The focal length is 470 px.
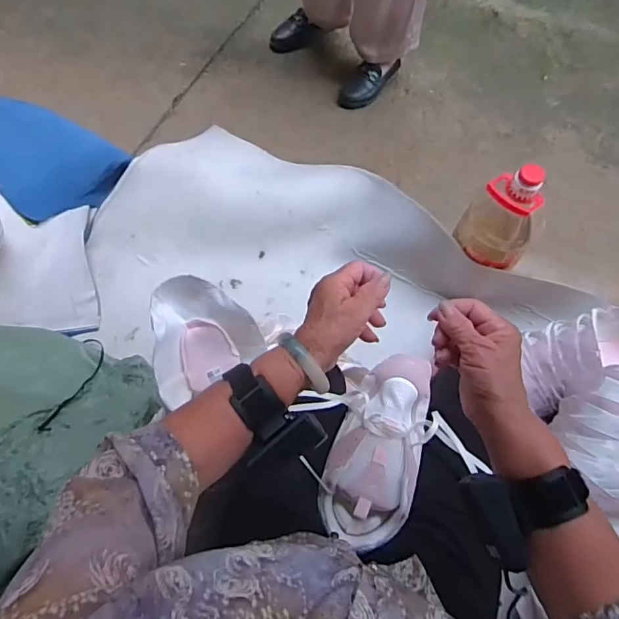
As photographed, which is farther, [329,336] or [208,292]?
[208,292]

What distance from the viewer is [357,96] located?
134.4 cm

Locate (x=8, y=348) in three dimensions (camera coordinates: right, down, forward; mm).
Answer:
(-602, 78, 946)

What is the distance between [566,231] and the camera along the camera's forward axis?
1.250 m

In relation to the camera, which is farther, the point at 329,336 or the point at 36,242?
the point at 36,242

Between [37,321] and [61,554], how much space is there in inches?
34.34

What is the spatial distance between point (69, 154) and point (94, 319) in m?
0.440

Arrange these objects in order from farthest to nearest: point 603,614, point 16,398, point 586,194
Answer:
point 586,194, point 16,398, point 603,614

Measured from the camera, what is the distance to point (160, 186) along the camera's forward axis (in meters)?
1.133

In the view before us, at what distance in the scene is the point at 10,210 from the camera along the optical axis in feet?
3.642

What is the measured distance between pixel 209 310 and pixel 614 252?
1.066 metres

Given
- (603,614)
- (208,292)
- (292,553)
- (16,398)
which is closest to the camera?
(603,614)

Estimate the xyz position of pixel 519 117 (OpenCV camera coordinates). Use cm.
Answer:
(59.6, -54.5, 134.1)

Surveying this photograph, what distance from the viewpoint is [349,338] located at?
42.3 centimetres

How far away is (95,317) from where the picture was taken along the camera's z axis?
105.4cm

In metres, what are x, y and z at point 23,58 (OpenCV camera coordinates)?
(-0.840, -0.740, 1.392)

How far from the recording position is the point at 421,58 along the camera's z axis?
1.423 meters

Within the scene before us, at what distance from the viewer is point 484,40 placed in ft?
4.906

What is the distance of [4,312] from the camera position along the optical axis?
1038 millimetres

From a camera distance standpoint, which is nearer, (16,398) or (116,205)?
(16,398)

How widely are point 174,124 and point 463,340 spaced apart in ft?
3.812

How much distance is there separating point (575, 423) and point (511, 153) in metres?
0.842

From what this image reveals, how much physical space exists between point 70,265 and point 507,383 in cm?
101.3
